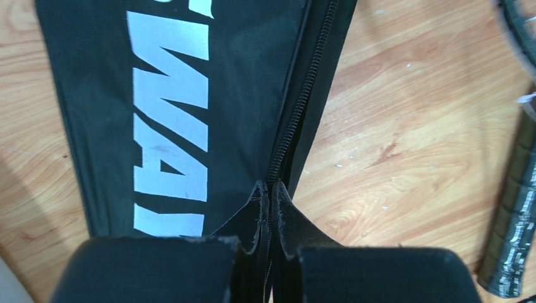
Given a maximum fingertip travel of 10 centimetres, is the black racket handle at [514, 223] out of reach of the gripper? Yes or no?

Yes

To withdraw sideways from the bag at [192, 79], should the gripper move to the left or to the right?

Right

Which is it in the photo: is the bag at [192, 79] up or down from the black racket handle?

Up

